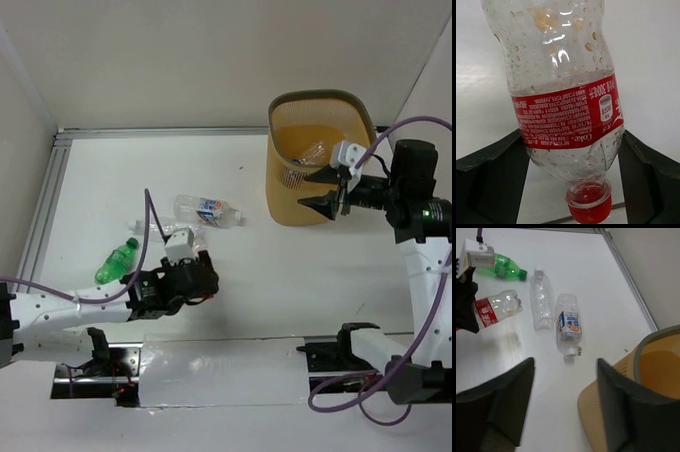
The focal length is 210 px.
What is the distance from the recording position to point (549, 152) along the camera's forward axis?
108 millimetres

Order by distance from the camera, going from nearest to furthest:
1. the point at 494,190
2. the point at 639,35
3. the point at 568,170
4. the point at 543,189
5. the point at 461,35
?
the point at 494,190
the point at 568,170
the point at 461,35
the point at 543,189
the point at 639,35

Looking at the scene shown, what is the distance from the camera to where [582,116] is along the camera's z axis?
10.0cm

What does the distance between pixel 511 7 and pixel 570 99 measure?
0.056m

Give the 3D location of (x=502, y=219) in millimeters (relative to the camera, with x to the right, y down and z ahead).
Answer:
(-30, 49, 98)

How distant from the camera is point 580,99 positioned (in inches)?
3.87

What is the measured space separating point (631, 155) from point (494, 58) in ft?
0.564

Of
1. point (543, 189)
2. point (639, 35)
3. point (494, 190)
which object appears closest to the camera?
point (494, 190)

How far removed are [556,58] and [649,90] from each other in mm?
208

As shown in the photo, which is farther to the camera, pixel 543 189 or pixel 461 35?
pixel 543 189

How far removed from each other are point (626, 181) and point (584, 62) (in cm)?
7.0

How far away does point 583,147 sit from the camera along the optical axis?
0.343 feet

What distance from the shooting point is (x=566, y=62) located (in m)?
0.100

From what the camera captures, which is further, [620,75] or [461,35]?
[620,75]

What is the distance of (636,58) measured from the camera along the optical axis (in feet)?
0.871

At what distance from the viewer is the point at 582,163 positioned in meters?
0.109

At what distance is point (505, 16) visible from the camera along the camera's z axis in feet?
0.357

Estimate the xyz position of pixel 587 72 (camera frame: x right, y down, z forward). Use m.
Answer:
(0.009, -0.019, 0.099)

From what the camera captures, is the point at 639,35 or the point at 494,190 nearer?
the point at 494,190

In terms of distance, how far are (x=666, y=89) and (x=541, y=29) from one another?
0.235 metres

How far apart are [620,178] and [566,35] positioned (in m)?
0.222

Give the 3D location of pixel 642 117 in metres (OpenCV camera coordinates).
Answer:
(0.100, 0.008, 0.275)

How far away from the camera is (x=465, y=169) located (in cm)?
7.6
